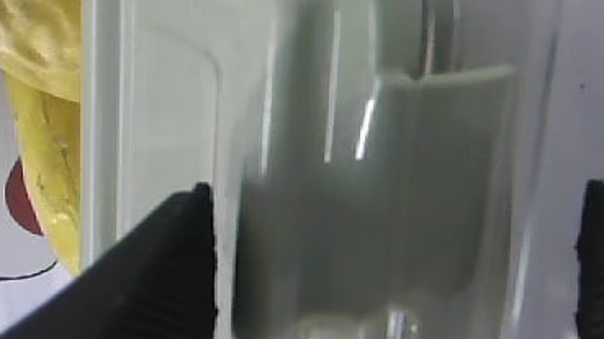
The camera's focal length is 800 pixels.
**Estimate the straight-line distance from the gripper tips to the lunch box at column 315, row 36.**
roughly 3.6 cm

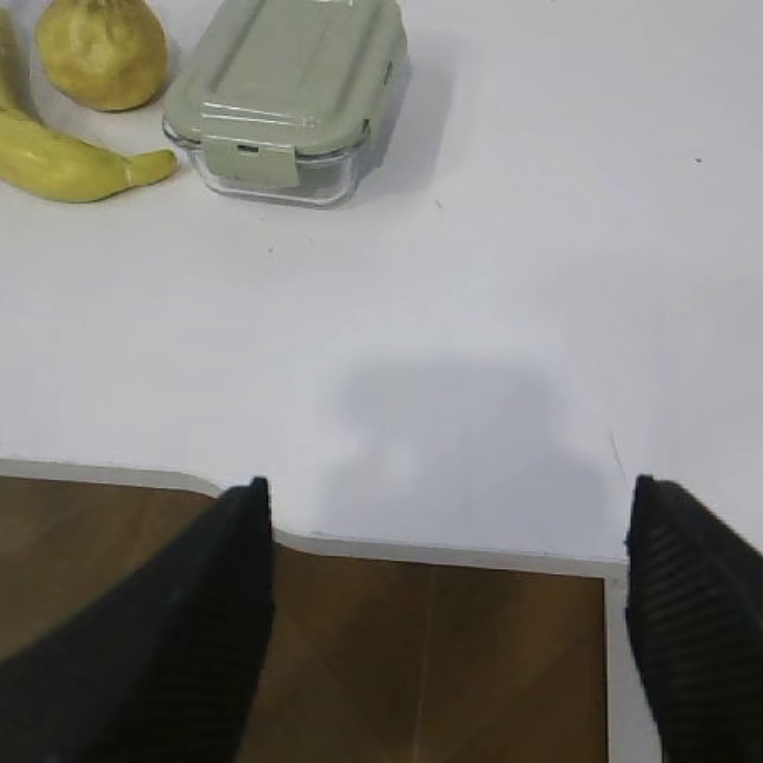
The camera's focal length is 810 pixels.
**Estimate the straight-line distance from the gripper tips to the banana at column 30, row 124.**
roughly 40.1 cm

